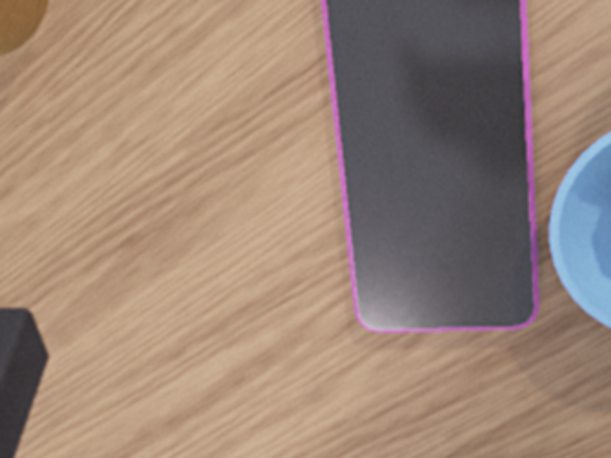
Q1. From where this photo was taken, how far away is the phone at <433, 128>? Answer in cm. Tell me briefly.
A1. Roughly 29.9 centimeters from the viewpoint.

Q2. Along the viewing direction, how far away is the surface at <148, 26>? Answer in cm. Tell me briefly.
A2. Approximately 32.1 centimeters.

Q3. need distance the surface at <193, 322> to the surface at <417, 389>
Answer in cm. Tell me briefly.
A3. Straight line: 10.1 centimeters.

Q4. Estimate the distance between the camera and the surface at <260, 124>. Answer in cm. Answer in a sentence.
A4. It's 32.3 centimeters away.

